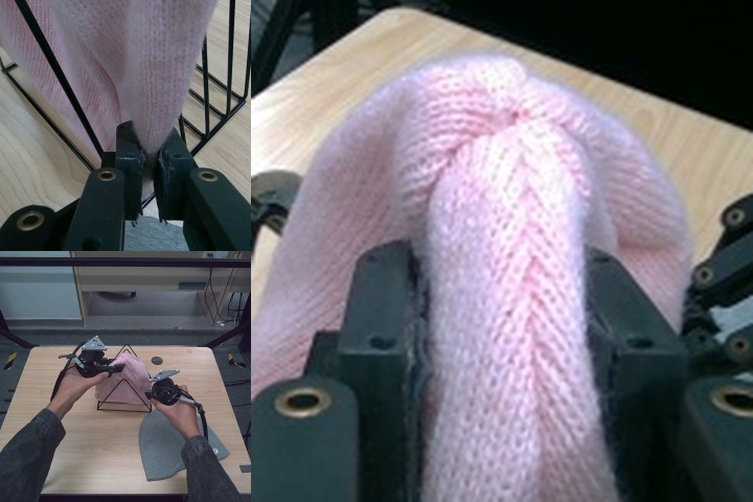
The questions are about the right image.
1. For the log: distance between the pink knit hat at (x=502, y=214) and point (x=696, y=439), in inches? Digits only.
1.5
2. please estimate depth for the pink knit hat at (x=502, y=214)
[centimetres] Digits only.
9.1
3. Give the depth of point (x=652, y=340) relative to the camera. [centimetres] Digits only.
8.4
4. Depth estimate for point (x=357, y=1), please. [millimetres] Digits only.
1422
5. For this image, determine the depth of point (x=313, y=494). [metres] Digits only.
0.056
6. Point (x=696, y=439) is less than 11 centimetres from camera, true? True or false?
true
